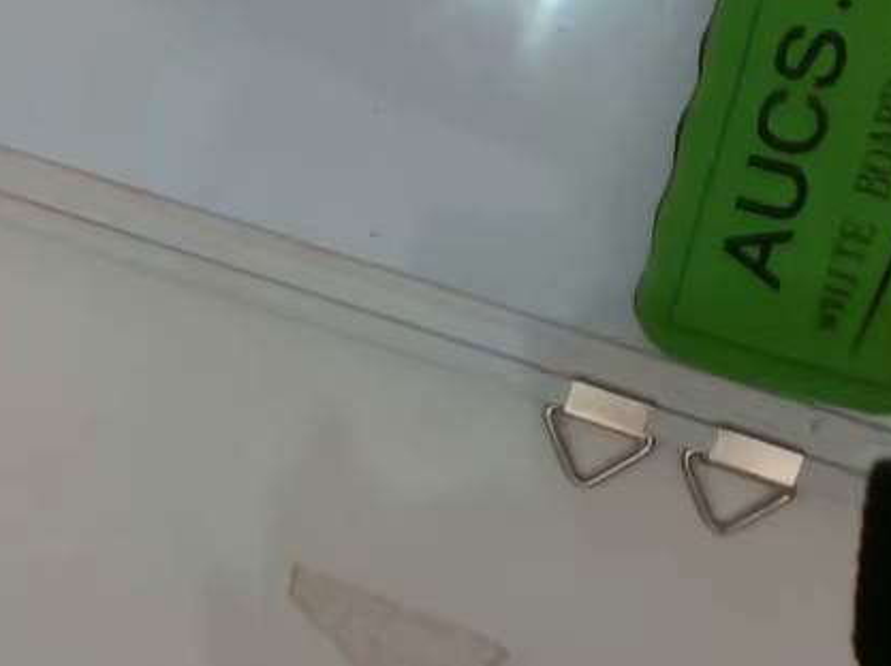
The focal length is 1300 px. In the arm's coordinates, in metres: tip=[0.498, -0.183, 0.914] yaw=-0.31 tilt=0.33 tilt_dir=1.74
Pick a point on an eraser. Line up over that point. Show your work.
Eraser: pixel (870, 30)
Where the gripper would land: (479, 257)
Gap right in the image ≈ 0.077 m
Gap up in the image ≈ 0.051 m
Image right, in the arm's axes = (cos(yaw), sin(yaw)) = (cos(-0.31), sin(-0.31)) = (0.952, -0.305)
Image up, in the arm's axes = (-sin(yaw), cos(yaw)) = (0.305, 0.952)
Move = gap right × image right + gap up × image up = 0.077 × (0.952, -0.305) + 0.051 × (0.305, 0.952) = (0.089, 0.025) m
Goal = tip + move = (0.498, -0.183) + (0.089, 0.025) = (0.587, -0.158) m
Distance to move = √(0.089² + 0.025²) = 0.092 m
Lined up before moving (within 0.02 m)? 0.092 ≥ 0.02, so no
